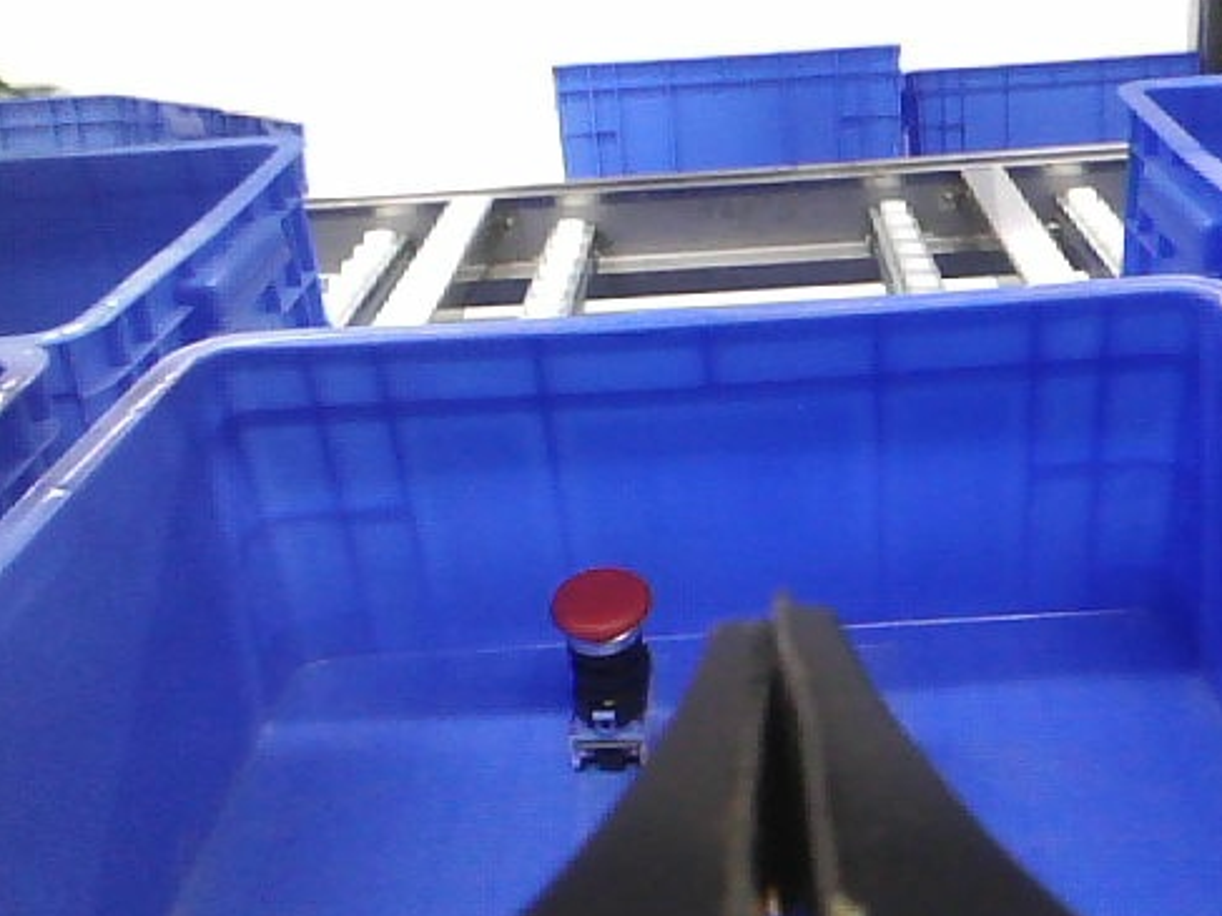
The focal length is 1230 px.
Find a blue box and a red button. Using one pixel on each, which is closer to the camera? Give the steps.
Blue box: at (999, 109), depth ≈ 184.4 cm
Red button: at (603, 601), depth ≈ 47.3 cm
Comparison: 47.3 < 184.4
Closer to the camera: red button
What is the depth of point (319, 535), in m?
0.535
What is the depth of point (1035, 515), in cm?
53.9
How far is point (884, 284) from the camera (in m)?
1.150
